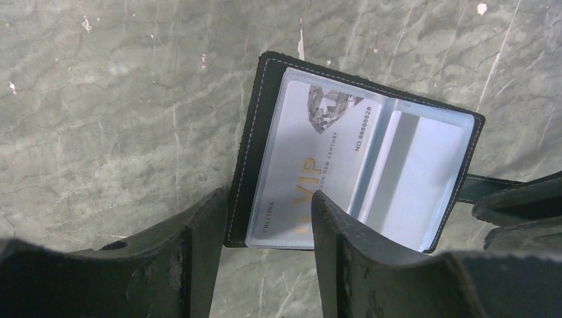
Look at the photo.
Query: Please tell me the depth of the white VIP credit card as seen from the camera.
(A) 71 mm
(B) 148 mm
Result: (B) 148 mm
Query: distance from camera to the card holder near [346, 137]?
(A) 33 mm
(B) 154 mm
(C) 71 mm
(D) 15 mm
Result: (B) 154 mm
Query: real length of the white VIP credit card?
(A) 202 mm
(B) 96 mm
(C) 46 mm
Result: (B) 96 mm
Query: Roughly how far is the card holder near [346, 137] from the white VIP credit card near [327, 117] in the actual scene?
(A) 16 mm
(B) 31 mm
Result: (A) 16 mm
